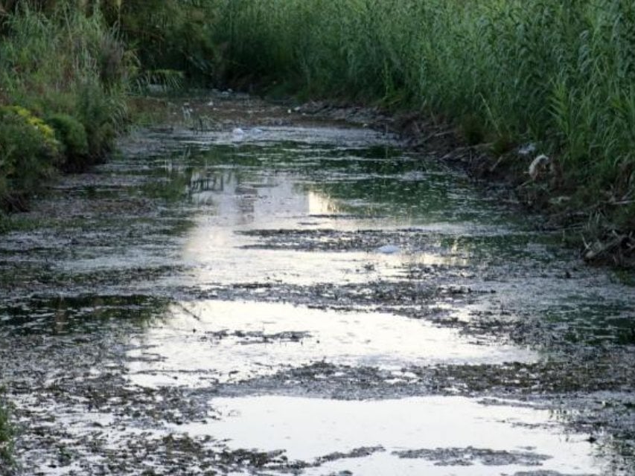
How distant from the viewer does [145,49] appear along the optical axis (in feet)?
156

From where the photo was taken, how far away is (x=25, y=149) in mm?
23824

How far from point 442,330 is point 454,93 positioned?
59.8 feet

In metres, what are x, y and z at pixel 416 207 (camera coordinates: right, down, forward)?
(0.79, -0.24, 24.56)

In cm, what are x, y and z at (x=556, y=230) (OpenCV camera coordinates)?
(172, -5, 2202)

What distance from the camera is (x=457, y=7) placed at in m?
37.3

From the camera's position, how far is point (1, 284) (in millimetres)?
17273

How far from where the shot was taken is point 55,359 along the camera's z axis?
13.6 meters

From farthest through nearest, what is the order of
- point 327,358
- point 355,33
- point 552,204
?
1. point 355,33
2. point 552,204
3. point 327,358

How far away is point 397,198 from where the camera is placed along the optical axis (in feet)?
84.6

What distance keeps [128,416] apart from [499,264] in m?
7.64

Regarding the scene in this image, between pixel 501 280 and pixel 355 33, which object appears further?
pixel 355 33

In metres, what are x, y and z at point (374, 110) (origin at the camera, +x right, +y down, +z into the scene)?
(0.79, -1.77, 42.48)

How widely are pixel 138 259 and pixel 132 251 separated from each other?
1.89 ft

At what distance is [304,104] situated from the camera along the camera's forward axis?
47.2m

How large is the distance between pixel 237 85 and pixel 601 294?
3909cm

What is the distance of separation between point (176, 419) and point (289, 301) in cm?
478

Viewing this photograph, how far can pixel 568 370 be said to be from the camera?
13.4 metres

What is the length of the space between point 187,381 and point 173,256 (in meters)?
6.42

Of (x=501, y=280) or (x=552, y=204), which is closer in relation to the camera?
(x=501, y=280)

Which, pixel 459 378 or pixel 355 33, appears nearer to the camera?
pixel 459 378

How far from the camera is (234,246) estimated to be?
2027cm

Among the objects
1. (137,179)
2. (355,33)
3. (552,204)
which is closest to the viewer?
(552,204)
